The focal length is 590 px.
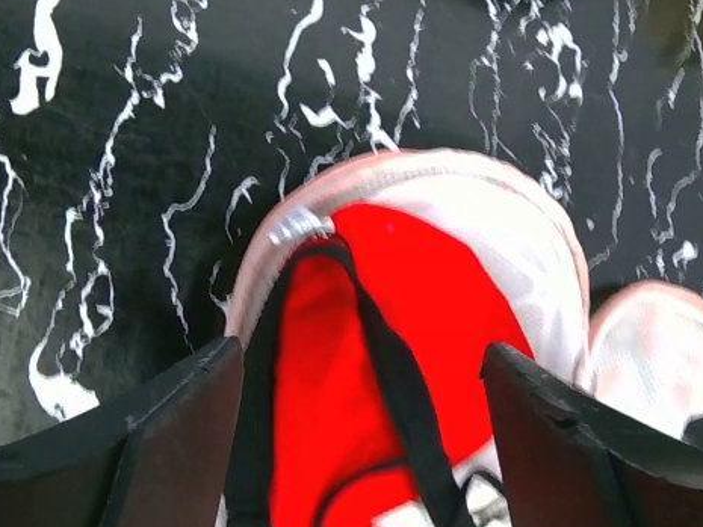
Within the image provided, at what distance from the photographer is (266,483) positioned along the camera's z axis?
0.651ft

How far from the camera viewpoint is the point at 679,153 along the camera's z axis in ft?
1.16

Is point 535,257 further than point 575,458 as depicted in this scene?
Yes

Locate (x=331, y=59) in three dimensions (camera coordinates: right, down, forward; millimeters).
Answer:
(-8, -90, 263)

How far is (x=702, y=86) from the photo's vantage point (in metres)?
0.36

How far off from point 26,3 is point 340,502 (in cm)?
21.1

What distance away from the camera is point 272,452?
19.4 cm

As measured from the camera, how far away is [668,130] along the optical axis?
350 millimetres

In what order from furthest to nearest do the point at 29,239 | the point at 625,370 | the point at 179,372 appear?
the point at 625,370 > the point at 29,239 > the point at 179,372

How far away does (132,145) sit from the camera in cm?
22.7

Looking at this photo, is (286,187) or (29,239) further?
(286,187)

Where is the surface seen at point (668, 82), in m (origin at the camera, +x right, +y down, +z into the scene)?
(0.193, -0.111, 0.353)

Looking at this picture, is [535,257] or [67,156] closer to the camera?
[67,156]

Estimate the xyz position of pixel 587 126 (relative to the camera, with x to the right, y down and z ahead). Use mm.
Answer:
(131, -76, 323)

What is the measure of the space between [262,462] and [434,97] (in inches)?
7.24

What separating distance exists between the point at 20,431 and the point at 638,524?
207 mm

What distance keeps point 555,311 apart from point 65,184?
0.704ft

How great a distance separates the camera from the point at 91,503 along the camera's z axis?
6.9 centimetres

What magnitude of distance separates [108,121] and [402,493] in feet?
0.59

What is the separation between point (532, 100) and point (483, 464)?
0.610 feet

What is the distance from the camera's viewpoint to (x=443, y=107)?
0.28 meters

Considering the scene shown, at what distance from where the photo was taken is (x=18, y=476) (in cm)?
6.2

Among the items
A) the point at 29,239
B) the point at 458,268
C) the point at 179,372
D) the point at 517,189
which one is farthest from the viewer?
the point at 517,189
